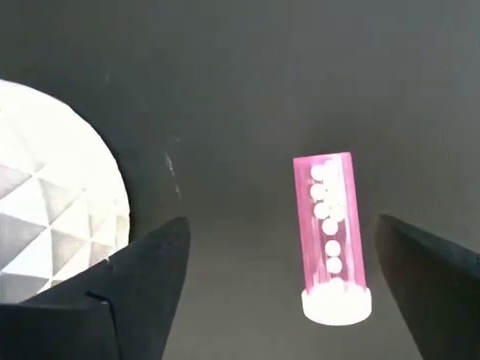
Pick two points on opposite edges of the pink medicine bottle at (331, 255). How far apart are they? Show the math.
Actual size ≈ 5.2 cm
Opposite edges: (321, 155), (339, 325)
Apparent size = √((339 − 321)² + (325 − 155)²) = 171 px
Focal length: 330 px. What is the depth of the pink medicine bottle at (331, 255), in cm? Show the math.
Distance = focal length × actual size / apparent size = 330 × 5.2 / 171 = 10.0 cm
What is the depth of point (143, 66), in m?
0.12
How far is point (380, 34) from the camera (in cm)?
10.2
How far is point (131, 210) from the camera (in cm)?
13.2
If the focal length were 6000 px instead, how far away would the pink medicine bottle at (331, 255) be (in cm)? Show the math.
Distance = focal length × actual size / apparent size = 6000 × 5.2 / 171 = 182.5 cm
